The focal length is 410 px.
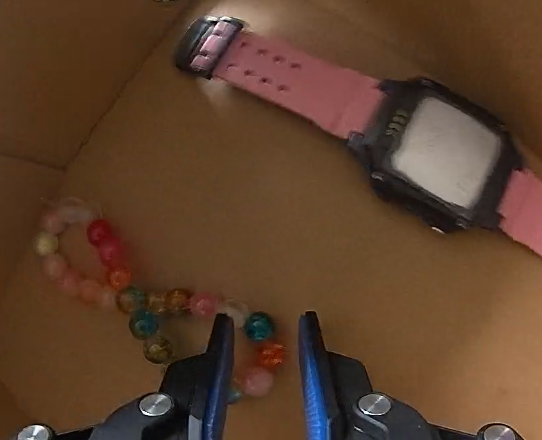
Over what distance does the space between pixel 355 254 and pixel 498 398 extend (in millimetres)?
78

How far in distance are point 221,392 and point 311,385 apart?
2.1cm

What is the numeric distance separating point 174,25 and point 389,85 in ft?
0.289

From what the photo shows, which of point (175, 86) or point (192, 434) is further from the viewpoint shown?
point (175, 86)

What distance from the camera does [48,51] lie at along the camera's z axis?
111mm

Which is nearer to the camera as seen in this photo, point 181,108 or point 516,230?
point 516,230

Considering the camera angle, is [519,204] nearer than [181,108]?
Yes

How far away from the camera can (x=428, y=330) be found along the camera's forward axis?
0.416 feet

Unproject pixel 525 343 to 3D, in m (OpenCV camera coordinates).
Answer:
(0.092, 0.044, 0.121)

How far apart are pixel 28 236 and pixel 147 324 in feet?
0.222

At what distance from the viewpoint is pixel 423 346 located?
127 millimetres

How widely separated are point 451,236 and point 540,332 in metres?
0.052

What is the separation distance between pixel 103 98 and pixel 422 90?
0.387 feet

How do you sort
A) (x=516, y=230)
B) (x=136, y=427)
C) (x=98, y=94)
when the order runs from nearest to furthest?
(x=136, y=427), (x=516, y=230), (x=98, y=94)

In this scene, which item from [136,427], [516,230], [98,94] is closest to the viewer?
[136,427]

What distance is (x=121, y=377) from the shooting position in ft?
0.455

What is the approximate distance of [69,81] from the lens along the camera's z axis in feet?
0.417

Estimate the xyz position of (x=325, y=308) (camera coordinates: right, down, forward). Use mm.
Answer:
(18, 30, 132)

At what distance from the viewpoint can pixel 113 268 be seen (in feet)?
0.465

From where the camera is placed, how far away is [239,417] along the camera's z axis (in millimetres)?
133

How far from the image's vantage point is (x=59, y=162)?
0.146 meters

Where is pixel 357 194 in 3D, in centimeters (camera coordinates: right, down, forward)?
(2.9, -0.9, 13.3)

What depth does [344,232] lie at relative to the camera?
133 millimetres
